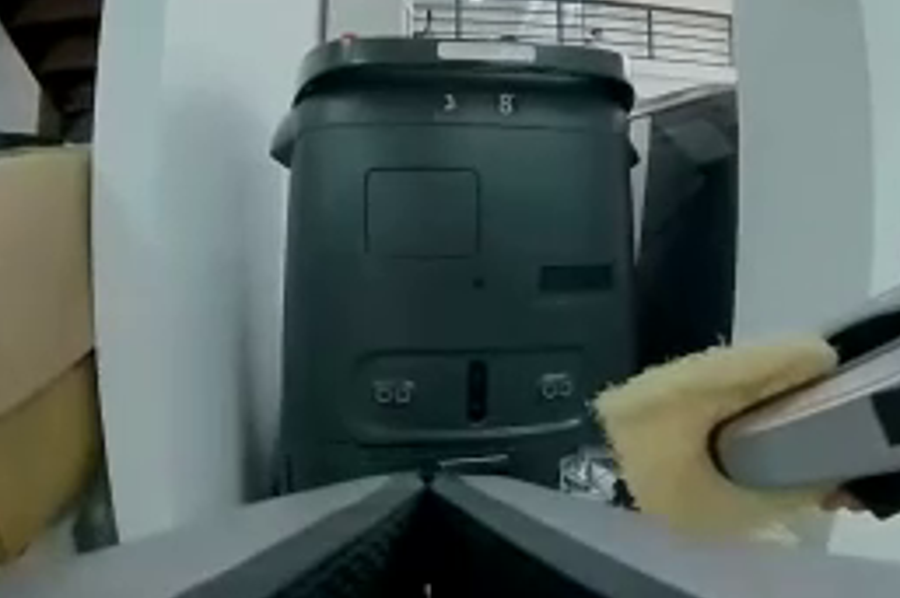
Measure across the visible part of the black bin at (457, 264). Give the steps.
True size ≈ 52.6 cm
Edge pixels: (287, 262), (637, 257)
Apparent size = √((637 - 287)² + (262 - 257)²) = 350 px
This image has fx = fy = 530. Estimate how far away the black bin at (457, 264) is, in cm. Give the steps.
Depth = focal length × true size / apparent size = 530 × 52.6 / 350 = 79.7 cm
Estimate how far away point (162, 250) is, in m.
0.66
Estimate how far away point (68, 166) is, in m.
0.59
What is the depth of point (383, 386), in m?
0.72
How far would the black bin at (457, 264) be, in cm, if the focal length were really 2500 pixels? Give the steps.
Depth = focal length × true size / apparent size = 2500 × 52.6 / 350 = 375.7 cm
